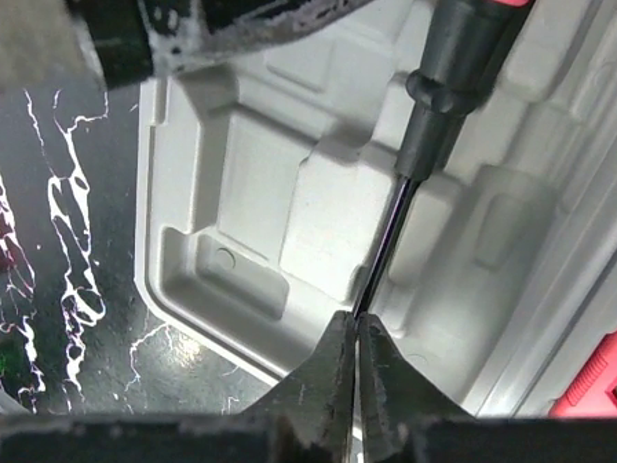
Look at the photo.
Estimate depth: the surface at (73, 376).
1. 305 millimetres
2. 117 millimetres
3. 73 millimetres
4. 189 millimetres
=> 1
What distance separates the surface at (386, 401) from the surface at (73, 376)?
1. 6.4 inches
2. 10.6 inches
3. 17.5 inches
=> 2
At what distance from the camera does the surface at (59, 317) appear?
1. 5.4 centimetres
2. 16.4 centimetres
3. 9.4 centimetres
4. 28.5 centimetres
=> 4
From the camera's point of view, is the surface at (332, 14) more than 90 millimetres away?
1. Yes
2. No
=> 2
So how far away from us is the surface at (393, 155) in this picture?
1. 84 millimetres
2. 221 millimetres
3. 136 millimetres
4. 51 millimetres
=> 3
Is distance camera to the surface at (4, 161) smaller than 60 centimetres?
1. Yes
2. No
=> 1
